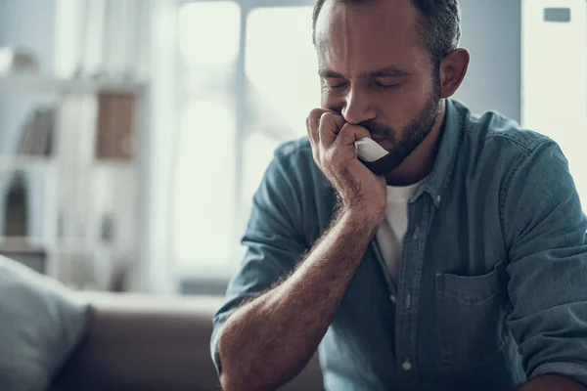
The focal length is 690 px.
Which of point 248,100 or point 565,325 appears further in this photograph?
point 248,100

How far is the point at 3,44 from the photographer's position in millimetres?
3822

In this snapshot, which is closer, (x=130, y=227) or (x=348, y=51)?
(x=348, y=51)

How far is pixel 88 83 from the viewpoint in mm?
3133

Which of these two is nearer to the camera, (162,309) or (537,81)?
(162,309)

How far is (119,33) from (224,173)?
90cm

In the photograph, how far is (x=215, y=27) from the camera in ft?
12.1

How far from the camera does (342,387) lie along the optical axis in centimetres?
129

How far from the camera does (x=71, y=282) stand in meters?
3.22

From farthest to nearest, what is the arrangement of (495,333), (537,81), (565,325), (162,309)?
(537,81)
(162,309)
(495,333)
(565,325)

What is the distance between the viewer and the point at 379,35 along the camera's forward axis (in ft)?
3.75

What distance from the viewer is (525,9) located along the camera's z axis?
3137 millimetres

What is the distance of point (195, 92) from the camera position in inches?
147

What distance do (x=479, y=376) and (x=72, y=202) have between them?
258cm

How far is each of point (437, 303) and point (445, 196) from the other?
190 mm

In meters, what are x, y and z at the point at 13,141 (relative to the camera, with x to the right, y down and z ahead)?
(-1.52, -0.29, 3.76)

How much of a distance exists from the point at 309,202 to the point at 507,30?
225 cm

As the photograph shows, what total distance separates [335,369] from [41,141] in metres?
2.33

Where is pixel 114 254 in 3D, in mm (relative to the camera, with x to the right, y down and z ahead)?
(-844, 280, 3281)

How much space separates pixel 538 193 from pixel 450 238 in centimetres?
17

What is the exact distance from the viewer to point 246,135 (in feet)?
12.1

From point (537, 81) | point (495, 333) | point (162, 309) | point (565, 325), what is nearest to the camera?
point (565, 325)

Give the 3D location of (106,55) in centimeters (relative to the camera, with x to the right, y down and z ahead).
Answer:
(-97, -72, 358)
